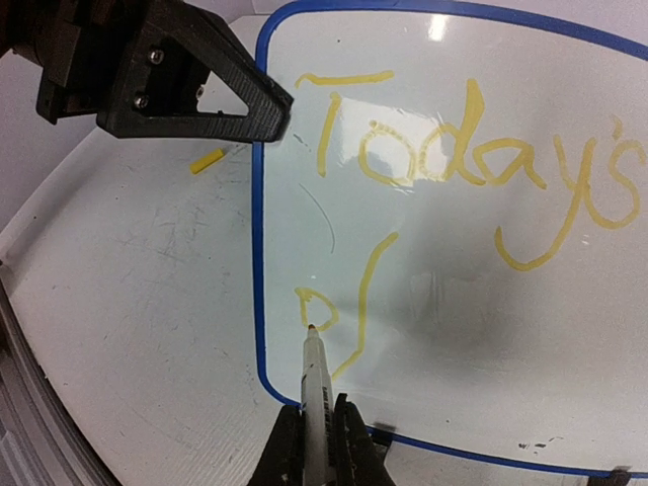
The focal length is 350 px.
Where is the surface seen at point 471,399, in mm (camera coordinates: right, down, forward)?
(75, 75, 147)

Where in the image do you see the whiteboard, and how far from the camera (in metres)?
(527, 334), 0.125 metres

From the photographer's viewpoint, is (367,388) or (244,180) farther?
(244,180)

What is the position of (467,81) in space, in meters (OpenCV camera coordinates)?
(0.052, -0.056, 0.104)

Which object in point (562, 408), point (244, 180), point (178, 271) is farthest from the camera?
point (244, 180)

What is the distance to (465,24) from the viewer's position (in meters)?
0.096

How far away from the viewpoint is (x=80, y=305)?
30.5 cm

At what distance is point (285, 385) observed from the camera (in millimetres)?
192

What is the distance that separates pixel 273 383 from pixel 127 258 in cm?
22.6

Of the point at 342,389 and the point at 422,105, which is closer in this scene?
the point at 422,105

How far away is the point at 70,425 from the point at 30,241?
0.298 metres

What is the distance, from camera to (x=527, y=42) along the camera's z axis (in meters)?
0.090

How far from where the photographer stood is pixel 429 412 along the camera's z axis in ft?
0.521

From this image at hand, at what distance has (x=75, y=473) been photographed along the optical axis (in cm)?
19.9

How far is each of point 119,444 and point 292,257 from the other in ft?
0.734

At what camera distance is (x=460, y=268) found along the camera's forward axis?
12.9 centimetres

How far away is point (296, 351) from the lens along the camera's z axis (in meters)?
0.178

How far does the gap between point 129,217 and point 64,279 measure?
110 mm
